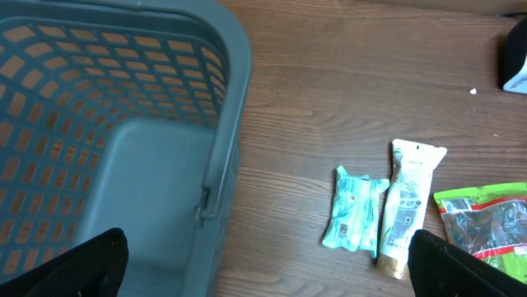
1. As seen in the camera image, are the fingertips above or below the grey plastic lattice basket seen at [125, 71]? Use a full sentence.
The fingertips appear below the grey plastic lattice basket seen at [125, 71] in the camera image.
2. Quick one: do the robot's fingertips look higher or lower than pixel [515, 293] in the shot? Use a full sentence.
In the shot, the robot's fingertips appear higher than pixel [515, 293].
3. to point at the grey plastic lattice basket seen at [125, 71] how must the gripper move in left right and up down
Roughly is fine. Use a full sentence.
To face the grey plastic lattice basket head-on, the hand should translate 0.17 m left and 0.02 m up.
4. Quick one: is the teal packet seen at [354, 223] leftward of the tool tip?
no
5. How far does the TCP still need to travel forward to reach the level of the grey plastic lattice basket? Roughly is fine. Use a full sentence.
The remaining forward travel before the fingers are even with the grey plastic lattice basket is 0.26 m.
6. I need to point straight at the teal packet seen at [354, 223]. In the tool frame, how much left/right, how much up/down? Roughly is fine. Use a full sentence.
The in-plane displacement from the gripper axis to the teal packet seen at [354, 223] amounts to 0.14 m right and 0.20 m down.
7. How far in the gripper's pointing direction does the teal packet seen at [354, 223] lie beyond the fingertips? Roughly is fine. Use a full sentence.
The remaining forward travel before the fingers are even with the teal packet seen at [354, 223] is 0.24 m.
